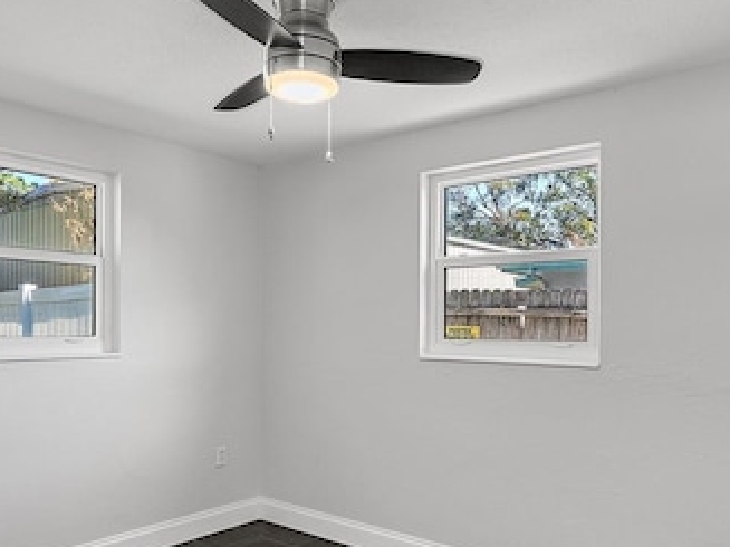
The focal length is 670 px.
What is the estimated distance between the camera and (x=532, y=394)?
332cm

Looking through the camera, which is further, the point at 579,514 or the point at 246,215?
the point at 246,215

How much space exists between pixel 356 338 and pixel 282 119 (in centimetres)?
134

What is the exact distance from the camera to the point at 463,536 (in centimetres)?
349

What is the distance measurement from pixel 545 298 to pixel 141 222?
232cm

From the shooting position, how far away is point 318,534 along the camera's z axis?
411 centimetres

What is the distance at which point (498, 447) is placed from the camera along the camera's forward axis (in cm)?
340

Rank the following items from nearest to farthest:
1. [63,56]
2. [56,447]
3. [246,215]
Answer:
[63,56], [56,447], [246,215]

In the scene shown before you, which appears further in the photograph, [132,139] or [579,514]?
[132,139]

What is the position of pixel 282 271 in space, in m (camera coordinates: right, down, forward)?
(-0.56, 0.00, 4.50)

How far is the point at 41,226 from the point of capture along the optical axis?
3.59 metres

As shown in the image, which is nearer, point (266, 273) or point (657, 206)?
point (657, 206)

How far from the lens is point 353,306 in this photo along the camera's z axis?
408cm

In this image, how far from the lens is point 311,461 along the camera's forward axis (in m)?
4.22

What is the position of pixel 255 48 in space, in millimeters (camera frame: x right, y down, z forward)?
(-431, -870, 2705)

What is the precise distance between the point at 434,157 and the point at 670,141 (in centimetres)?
122

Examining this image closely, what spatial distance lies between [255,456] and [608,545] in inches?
93.7

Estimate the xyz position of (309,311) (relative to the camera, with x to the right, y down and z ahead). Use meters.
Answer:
(-0.36, 0.26, 4.32)

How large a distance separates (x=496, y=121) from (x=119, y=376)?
2483 millimetres

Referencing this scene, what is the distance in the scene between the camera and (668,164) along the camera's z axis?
3.00m

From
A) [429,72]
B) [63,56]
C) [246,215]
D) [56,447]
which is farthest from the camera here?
[246,215]

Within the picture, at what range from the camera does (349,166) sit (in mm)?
4169

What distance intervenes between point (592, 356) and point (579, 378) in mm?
136
